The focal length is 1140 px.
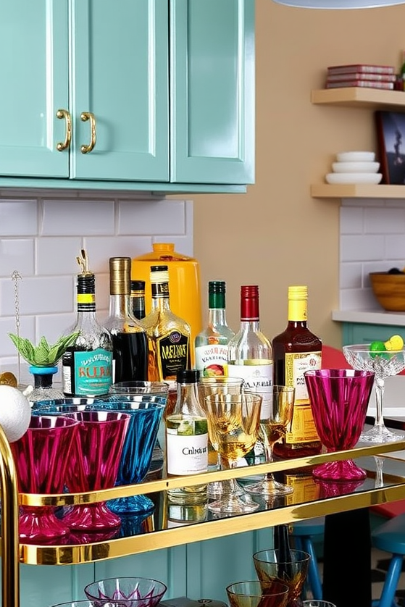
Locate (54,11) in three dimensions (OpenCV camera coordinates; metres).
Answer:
(-0.34, -0.67, 2.66)

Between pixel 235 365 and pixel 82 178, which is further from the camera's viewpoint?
pixel 82 178

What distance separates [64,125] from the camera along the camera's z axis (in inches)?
106

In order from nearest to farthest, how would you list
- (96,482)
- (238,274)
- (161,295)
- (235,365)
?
(96,482) < (235,365) < (161,295) < (238,274)

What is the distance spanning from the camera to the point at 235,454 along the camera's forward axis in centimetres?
199

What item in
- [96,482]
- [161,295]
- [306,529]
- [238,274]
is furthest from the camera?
[238,274]

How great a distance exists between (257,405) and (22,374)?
103 cm

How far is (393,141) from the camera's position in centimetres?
456

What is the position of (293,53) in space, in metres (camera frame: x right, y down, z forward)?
(0.33, -0.92, 4.24)

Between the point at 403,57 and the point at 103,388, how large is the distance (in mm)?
2679

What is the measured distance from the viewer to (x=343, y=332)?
177 inches

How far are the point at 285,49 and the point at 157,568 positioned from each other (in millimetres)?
2266

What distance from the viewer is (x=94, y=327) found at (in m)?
2.58

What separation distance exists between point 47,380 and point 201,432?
2.16ft

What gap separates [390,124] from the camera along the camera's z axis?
457 centimetres

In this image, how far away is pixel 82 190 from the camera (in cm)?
313

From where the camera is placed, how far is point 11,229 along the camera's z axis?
2.99 m

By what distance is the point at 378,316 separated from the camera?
14.4 ft

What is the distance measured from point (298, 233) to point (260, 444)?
2296mm

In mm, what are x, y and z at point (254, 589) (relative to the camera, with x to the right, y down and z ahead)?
(96, 526, 2078)

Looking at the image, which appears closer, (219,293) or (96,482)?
(96,482)

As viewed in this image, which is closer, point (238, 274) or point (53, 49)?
point (53, 49)

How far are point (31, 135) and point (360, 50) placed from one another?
7.22 ft
